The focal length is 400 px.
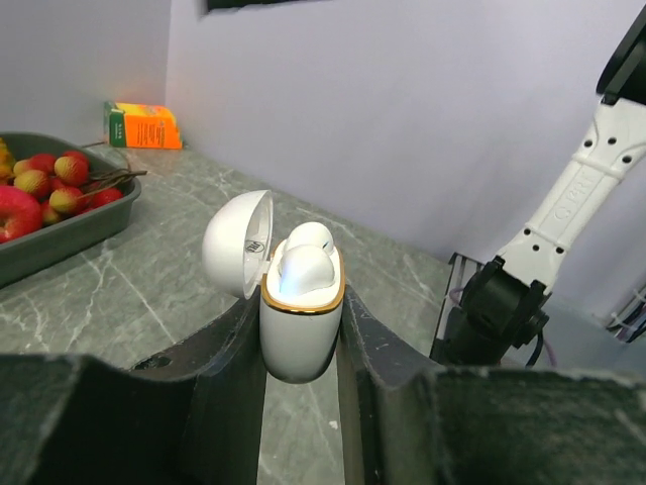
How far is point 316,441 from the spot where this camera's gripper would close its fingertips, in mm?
278

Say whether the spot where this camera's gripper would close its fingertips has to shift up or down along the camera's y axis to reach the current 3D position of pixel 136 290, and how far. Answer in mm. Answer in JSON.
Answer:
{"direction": "down", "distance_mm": 37}

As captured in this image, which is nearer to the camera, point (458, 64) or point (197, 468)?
point (197, 468)

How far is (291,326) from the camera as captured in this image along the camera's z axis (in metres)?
0.094

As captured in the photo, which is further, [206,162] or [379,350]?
[206,162]

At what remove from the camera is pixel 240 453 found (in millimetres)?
85

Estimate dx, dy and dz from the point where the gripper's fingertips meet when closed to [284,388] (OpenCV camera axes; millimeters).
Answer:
(-33, 132, 263)

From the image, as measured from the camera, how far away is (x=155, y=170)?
743 mm

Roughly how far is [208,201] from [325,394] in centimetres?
41.7

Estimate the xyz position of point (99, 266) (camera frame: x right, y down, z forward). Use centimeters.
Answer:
(-27.7, 2.6, 49.0)

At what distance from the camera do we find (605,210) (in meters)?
0.642

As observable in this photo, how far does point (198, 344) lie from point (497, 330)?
0.422 m

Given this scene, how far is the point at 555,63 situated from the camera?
582 millimetres

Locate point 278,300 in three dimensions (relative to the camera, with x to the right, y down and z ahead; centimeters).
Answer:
(-1.0, 1.3, 9.4)

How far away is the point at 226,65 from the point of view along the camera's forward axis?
0.795 meters

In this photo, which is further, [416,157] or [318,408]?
[416,157]

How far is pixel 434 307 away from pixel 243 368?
55.6cm

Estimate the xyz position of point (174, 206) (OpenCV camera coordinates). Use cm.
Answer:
(-24.4, -6.3, 65.1)

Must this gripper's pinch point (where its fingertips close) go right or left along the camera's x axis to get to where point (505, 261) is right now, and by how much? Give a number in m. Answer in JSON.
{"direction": "right", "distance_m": 0.205}

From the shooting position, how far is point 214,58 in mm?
800

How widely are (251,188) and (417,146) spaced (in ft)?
1.070

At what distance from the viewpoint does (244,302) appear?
0.118m

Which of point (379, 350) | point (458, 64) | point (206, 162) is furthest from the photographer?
point (206, 162)

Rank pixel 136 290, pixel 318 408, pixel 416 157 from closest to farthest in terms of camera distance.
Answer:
pixel 318 408 → pixel 136 290 → pixel 416 157

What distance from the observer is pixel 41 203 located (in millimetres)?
498

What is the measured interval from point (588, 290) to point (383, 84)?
1.700 feet

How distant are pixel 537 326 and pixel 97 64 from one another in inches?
32.81
